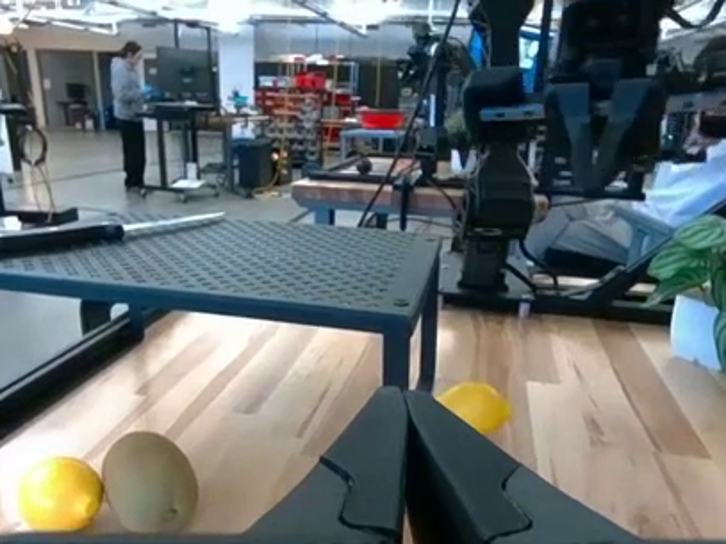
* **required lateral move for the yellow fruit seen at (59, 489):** Left.
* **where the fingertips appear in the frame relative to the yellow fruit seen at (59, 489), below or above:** Above.
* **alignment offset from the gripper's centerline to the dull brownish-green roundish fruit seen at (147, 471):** Left: 144 mm, down: 162 mm.
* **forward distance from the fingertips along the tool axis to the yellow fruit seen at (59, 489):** 208 mm.
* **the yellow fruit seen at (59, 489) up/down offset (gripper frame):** Down: 167 mm.
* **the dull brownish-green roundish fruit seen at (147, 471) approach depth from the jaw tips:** 222 mm.
